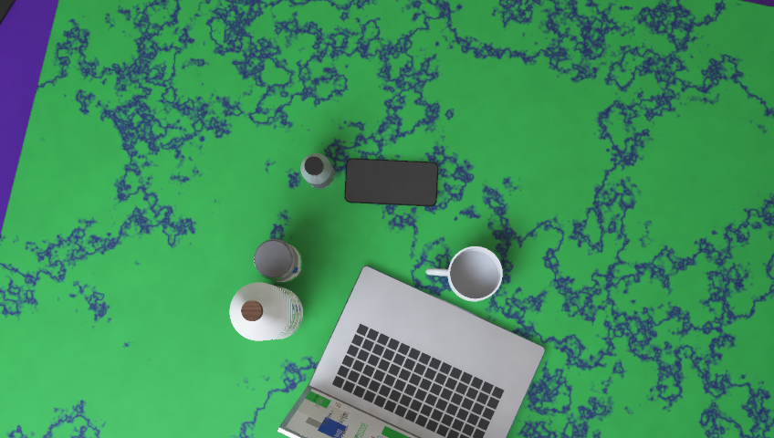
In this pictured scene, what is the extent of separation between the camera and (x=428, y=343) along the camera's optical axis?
2.176 m

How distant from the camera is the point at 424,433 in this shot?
2.164 metres

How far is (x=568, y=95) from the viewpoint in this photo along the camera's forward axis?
7.263 feet

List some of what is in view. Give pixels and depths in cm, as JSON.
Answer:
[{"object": "laptop", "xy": [413, 370], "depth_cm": 217.3}, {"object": "bottle", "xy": [266, 312], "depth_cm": 191.9}]

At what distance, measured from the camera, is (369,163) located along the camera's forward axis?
7.243 ft

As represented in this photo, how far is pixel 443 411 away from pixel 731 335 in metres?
0.495

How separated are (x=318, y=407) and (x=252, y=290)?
267mm

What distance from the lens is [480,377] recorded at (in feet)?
7.113

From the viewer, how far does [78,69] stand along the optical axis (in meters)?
2.247

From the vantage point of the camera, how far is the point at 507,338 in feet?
7.125

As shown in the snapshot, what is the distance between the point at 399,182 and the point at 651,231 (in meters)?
0.429

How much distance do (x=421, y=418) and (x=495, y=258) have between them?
0.293m

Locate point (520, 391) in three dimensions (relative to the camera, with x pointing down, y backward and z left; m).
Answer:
(0.284, -2.164, -0.221)

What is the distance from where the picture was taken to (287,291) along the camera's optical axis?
6.932 ft

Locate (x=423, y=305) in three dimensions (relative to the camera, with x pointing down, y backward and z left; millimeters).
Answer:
(144, -2181, -60)
